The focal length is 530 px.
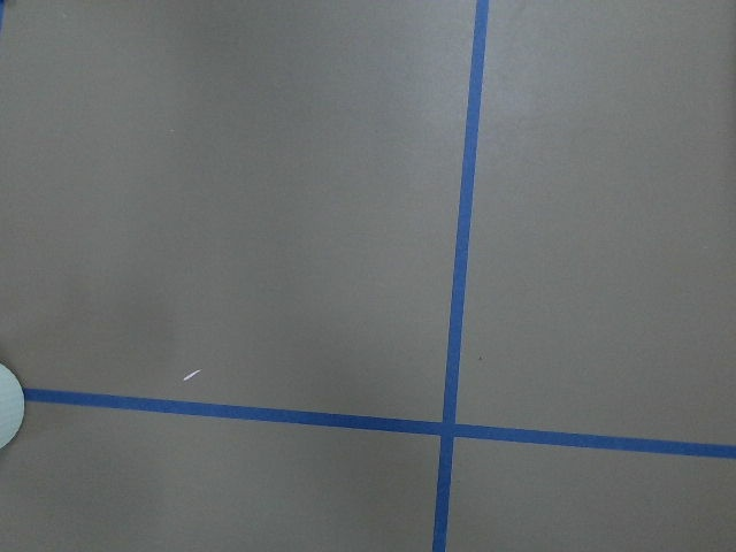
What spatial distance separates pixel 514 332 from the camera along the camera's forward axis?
16.38 inches

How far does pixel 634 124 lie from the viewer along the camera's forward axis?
42.3cm

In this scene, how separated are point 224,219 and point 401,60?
7.54 inches

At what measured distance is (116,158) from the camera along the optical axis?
429 mm

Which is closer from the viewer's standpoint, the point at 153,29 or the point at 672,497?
the point at 672,497

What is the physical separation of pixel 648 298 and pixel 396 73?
0.27 m

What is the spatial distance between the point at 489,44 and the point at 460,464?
0.33 metres

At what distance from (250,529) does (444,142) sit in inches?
13.38

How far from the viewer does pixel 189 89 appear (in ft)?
1.42

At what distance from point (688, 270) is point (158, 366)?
0.42 meters

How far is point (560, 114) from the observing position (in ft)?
1.39

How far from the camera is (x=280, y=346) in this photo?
1.374 ft

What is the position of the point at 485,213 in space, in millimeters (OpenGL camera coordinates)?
(92, 48, -422)

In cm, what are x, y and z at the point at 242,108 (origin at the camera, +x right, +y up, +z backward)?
(-10.3, 13.4, -43.0)

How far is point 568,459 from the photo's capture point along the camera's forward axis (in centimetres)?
41.0

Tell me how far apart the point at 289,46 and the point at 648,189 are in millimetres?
309

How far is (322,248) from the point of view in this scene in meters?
0.42

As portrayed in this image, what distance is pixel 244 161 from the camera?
1.402 ft

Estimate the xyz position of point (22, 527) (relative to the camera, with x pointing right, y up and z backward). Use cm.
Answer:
(-27.2, -19.8, -41.4)
